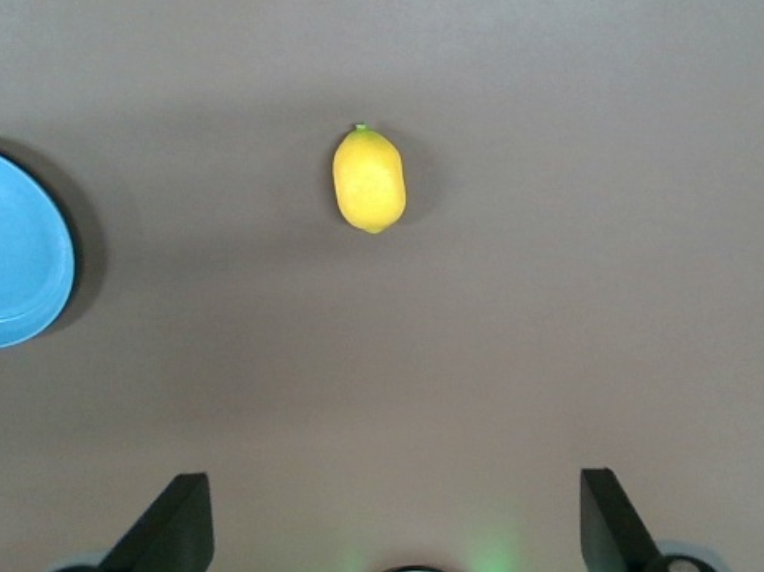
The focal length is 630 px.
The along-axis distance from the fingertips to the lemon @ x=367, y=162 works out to 36.0 cm.
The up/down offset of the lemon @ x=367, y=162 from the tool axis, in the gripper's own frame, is 9.0 cm up.
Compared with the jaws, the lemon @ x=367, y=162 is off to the left.
